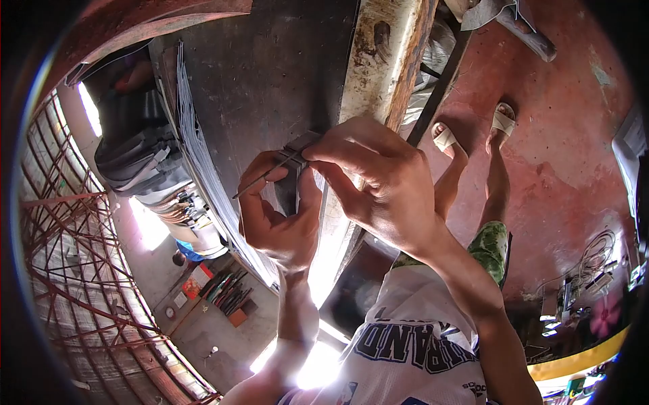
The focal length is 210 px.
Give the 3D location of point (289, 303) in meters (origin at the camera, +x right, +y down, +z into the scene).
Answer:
(-0.065, 0.142, 0.266)

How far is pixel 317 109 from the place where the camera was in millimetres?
192

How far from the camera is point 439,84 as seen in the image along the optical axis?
0.43 metres

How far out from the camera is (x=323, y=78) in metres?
0.16

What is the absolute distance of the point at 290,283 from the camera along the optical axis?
238 mm

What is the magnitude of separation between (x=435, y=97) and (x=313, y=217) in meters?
0.47

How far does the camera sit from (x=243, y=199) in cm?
16.4

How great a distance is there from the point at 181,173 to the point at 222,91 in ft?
2.35

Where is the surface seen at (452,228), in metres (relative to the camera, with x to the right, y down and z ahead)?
(0.794, 0.175, 1.252)

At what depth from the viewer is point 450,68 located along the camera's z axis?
0.41 m

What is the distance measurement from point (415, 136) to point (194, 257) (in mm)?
2691

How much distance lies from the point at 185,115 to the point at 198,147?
0.315 ft

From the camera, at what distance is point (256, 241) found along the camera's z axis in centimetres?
17.4

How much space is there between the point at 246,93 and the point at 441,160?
101.8 cm

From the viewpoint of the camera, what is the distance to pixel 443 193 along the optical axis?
697 mm

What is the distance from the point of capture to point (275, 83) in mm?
191

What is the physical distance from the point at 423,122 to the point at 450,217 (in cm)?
96.8

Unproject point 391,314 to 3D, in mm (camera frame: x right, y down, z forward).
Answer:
(135, 270, 441)

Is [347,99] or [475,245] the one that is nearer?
[347,99]
